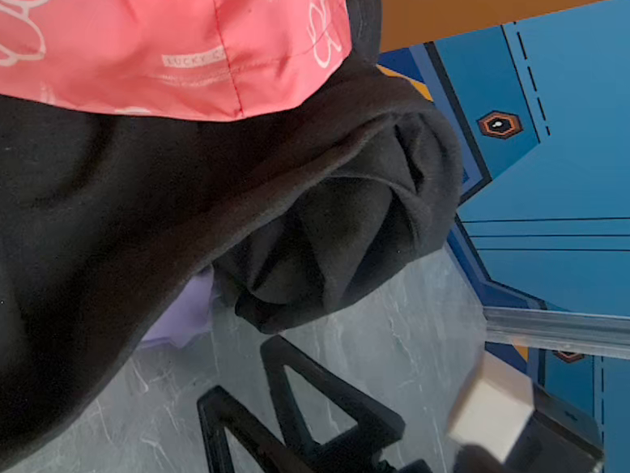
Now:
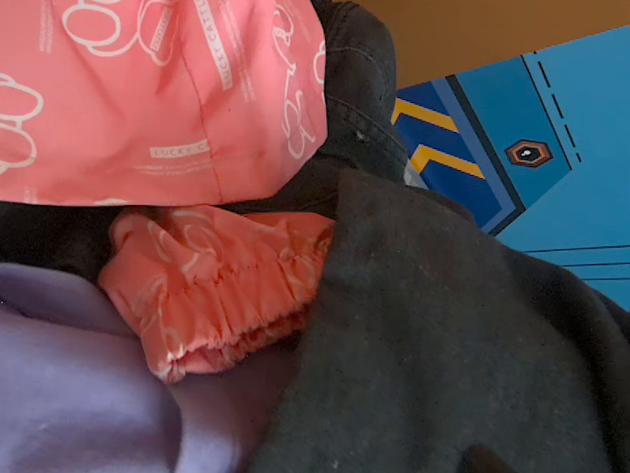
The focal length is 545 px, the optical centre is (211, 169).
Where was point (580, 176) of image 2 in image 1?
[548, 149]
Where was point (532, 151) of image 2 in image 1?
[503, 123]
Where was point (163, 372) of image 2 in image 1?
moved
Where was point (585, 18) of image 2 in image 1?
out of view
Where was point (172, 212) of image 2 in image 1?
moved
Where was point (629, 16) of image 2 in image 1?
out of view
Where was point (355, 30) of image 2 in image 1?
out of view
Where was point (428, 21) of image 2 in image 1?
out of view
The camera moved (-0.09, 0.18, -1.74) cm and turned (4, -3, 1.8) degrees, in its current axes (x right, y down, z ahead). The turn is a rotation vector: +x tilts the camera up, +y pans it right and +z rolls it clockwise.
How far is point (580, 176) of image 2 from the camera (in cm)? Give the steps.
In image 1: (548, 149)
Lens distortion: small
Without the rotation = (548, 149) rotated by (-4, 3, -1.8) degrees = (588, 176)
Parallax in x = 588 - 580 = 8 px, too small to triangulate
Estimated depth ~ 61.9 cm
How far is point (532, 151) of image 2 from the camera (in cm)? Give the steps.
In image 1: (503, 123)
Lens distortion: small
Without the rotation = (503, 123) rotated by (-4, 3, -1.8) degrees = (538, 151)
Parallax in x = 538 - 532 = 6 px, too small to triangulate
Estimated depth ~ 61.7 cm
